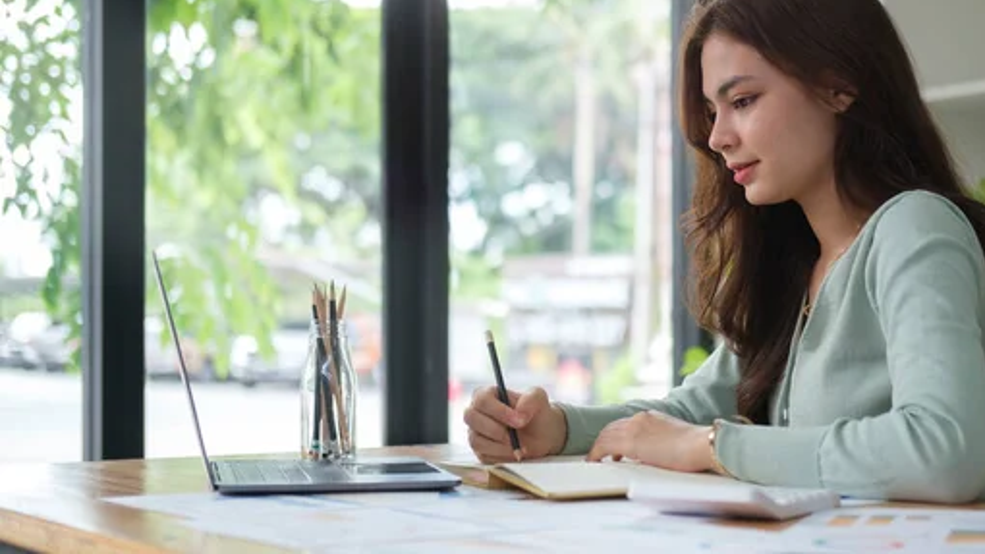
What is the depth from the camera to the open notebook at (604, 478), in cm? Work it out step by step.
Edge pixels: (462, 478), (733, 480)
Real size parallel to the image plane ≈ 26.2 cm
Apparent size = √((733 - 462)² + (480 - 478)²) = 271 px
Focal length ≈ 1570 px
Depth = focal length × real size / apparent size = 1570 × 26.2 / 271 = 151.8 cm
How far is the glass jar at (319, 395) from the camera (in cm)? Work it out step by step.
Edge pixels: (338, 322), (338, 459)
Real size parallel to the image plane ≈ 15.7 cm
Apparent size = 459 - 322 = 137 px
Depth = focal length × real size / apparent size = 1570 × 15.7 / 137 = 179.9 cm
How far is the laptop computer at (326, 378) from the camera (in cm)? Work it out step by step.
Edge pixels: (153, 253), (458, 485)
Real size parallel to the image plane ≈ 37.9 cm
Apparent size = √((458 - 153)² + (485 - 253)²) = 383 px
Depth = focal length × real size / apparent size = 1570 × 37.9 / 383 = 155.4 cm
